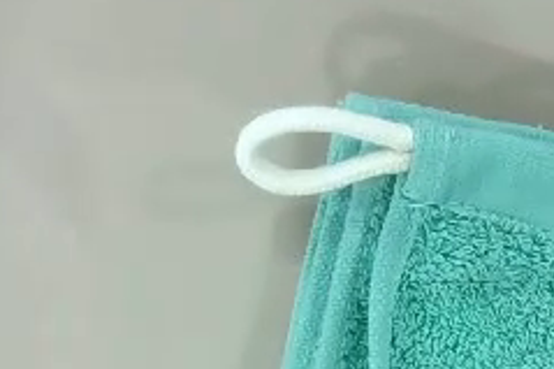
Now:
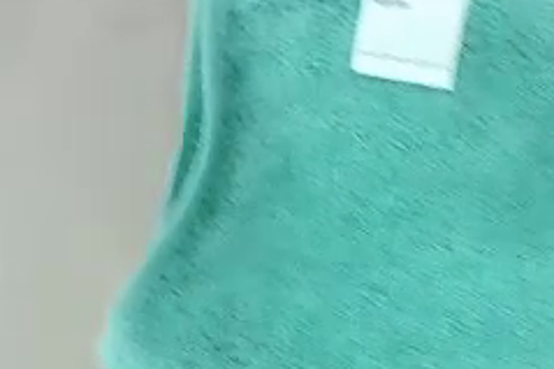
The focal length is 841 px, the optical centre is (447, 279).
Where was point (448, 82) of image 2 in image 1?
out of view
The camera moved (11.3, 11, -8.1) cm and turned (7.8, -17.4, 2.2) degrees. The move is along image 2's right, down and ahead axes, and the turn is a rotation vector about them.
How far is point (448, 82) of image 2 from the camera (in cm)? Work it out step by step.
Same point in image 1: out of view, so can't triangulate
Depth ≈ 23.4 cm
